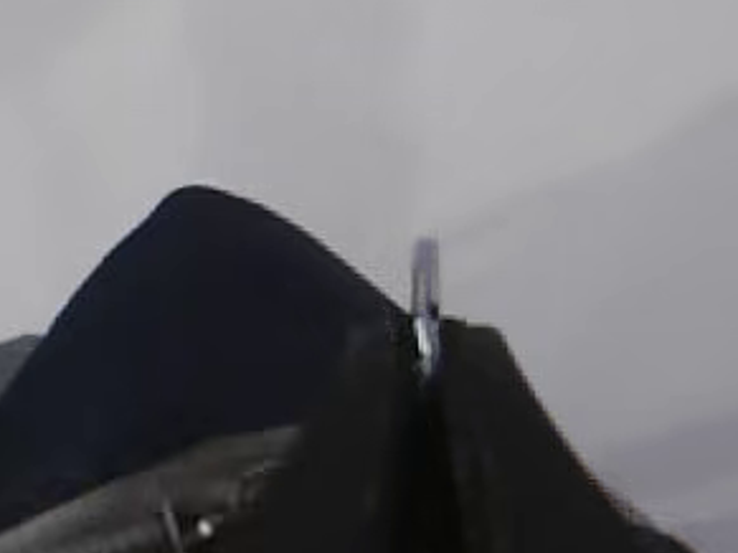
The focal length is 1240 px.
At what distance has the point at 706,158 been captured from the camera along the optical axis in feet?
1.296

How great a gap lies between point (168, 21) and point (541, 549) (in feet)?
1.666

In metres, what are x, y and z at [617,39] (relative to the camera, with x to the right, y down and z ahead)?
(0.090, -0.086, 0.441)

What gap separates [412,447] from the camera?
100mm

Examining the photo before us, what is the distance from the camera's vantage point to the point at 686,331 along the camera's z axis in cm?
36.5

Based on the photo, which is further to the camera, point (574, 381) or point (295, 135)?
point (295, 135)

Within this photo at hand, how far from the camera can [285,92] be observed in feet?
1.639

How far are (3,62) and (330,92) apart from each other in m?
0.194

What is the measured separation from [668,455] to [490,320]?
0.075 m

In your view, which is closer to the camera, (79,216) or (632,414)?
(632,414)

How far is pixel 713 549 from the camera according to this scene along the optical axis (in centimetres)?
32.8

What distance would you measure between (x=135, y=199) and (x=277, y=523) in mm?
426

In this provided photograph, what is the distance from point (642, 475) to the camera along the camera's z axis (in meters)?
0.347

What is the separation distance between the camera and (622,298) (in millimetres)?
380

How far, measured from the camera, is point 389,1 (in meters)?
0.505

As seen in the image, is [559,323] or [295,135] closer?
[559,323]

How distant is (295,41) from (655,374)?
0.230 metres

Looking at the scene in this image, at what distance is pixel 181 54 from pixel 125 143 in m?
0.049

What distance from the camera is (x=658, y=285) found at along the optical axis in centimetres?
37.7

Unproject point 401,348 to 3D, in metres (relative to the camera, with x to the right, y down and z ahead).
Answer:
(0.003, 0.006, 0.110)

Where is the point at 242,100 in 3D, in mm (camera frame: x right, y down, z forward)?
(-52, -72, 509)
